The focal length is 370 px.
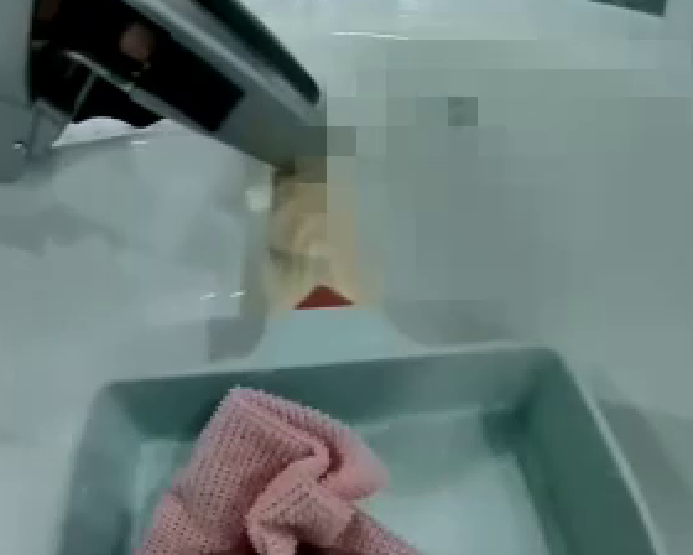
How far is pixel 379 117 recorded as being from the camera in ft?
0.664

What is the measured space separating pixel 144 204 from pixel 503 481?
21.9 centimetres

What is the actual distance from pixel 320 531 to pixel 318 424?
3.1 cm

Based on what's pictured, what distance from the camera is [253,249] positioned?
226 mm

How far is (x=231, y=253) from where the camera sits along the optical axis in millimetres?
220

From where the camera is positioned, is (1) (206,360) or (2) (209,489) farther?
(1) (206,360)

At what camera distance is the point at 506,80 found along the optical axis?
5.72 inches

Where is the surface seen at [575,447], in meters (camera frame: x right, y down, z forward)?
(0.078, 0.052, 0.109)

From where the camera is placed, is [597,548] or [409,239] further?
[409,239]

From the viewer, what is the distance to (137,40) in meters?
0.100

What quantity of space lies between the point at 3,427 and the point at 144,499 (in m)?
0.106

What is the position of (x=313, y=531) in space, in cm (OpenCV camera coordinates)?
(-0.7, 6.8, 8.6)

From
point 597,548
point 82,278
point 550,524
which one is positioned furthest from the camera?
point 82,278

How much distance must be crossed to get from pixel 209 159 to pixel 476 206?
0.471ft

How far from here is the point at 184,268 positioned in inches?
8.10

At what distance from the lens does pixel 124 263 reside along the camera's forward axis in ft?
0.621

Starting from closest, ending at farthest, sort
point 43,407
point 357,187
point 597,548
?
point 597,548, point 43,407, point 357,187

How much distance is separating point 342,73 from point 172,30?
13.2 cm

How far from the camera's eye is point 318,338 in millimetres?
123

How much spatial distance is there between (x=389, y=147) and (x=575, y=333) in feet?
0.417

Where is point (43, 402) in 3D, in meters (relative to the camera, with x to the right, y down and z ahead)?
(-0.154, 0.058, 0.145)

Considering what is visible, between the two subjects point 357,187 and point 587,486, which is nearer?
point 587,486

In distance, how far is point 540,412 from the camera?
0.128 m
